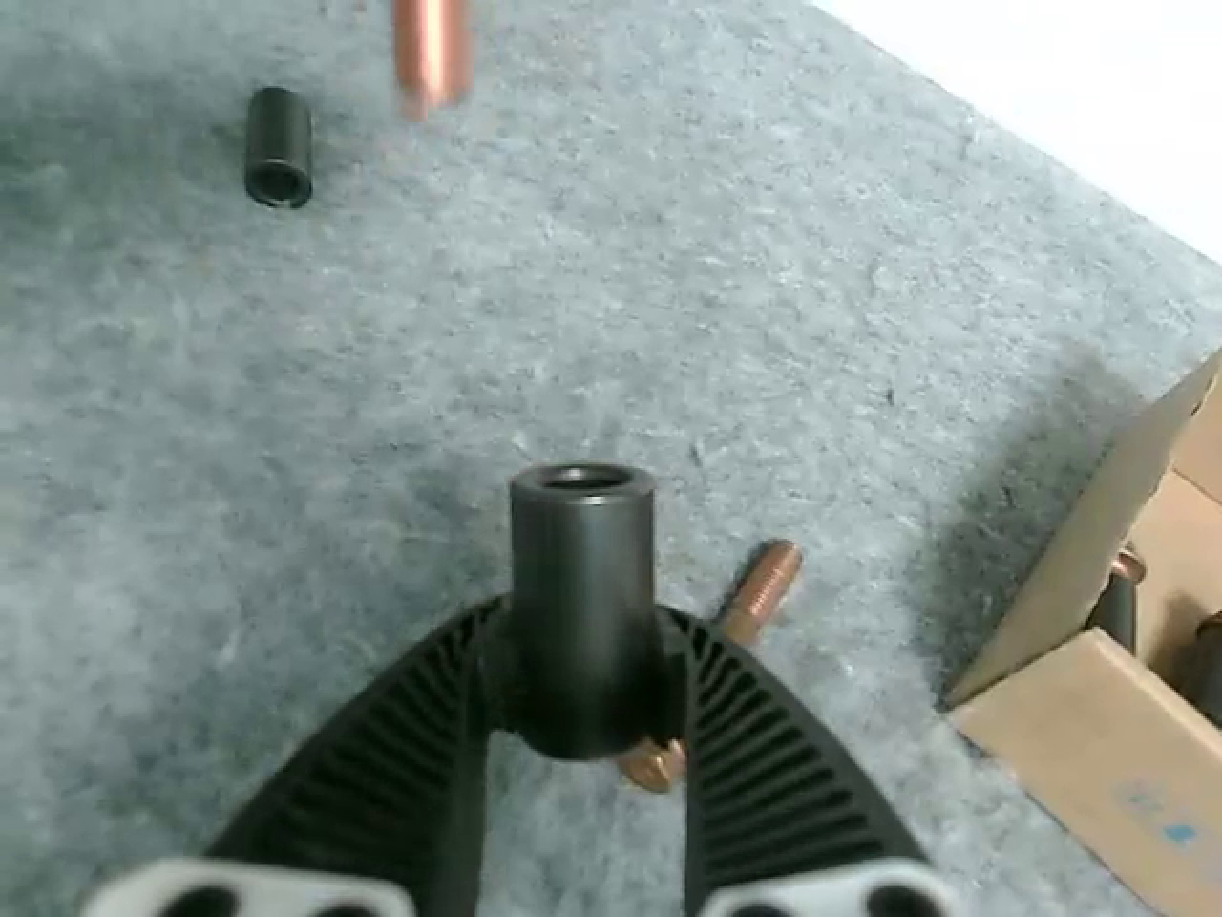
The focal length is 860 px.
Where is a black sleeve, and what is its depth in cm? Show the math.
Position in the image: (585, 583)
Endpoints: (563, 466), (589, 759)
Size in the image = √((589 - 563)² + (759 - 466)²) = 294 px
Actual size ≈ 3.9 cm
Distance from the camera = focal length × actual size / size in the image = 860 × 3.9 / 294 = 11.4 cm
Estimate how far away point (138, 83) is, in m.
0.26
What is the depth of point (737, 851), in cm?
8.2
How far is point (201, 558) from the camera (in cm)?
18.1
